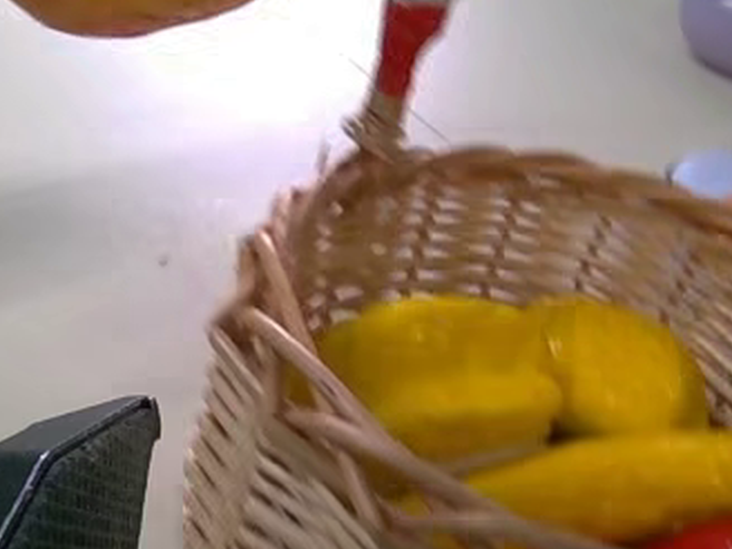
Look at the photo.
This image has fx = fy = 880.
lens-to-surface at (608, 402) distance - 0.278m
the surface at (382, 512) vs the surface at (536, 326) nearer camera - The surface at (382, 512)
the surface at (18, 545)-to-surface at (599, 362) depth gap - 0.218m
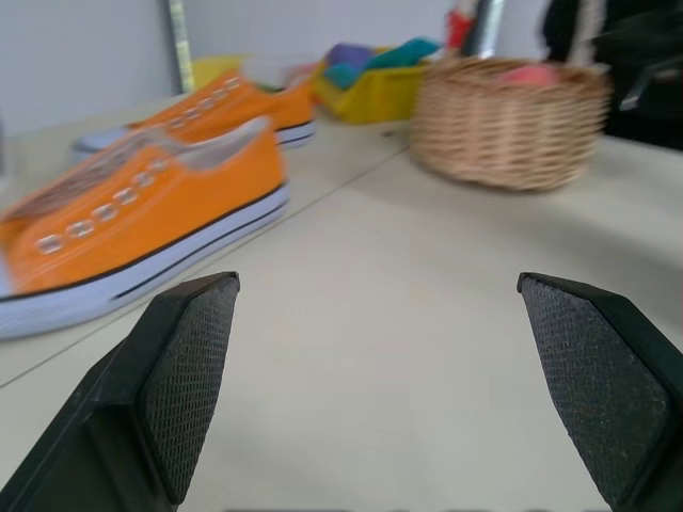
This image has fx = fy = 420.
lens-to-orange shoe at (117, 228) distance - 0.273m
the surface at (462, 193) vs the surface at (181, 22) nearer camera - The surface at (462, 193)
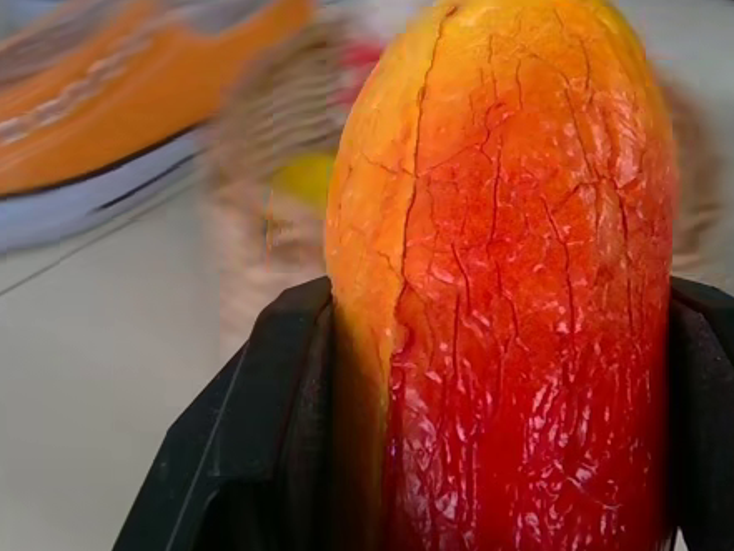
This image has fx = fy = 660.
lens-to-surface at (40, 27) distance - 0.318m
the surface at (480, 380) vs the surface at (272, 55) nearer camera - The surface at (480, 380)
